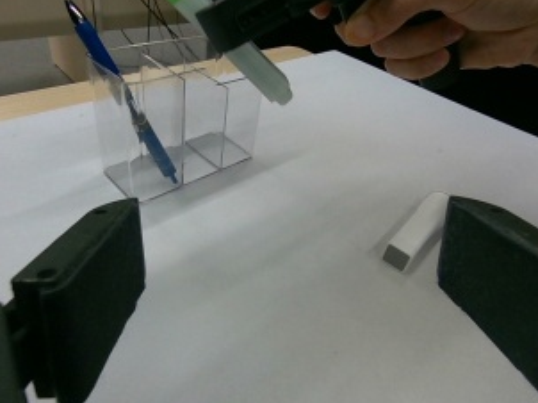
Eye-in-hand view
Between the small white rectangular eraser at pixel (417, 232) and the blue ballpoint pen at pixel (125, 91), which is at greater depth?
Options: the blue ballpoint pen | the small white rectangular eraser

the small white rectangular eraser

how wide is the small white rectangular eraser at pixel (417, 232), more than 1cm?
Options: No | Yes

Yes

